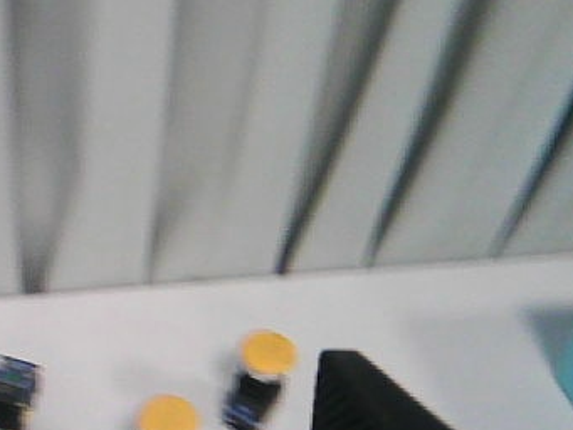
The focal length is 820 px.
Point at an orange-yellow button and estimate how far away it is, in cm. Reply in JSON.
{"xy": [271, 353], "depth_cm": 55.2}
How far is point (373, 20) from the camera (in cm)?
58.5
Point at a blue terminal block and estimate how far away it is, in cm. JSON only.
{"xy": [9, 390], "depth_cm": 56.7}
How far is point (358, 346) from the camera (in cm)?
66.4
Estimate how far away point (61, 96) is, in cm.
56.9
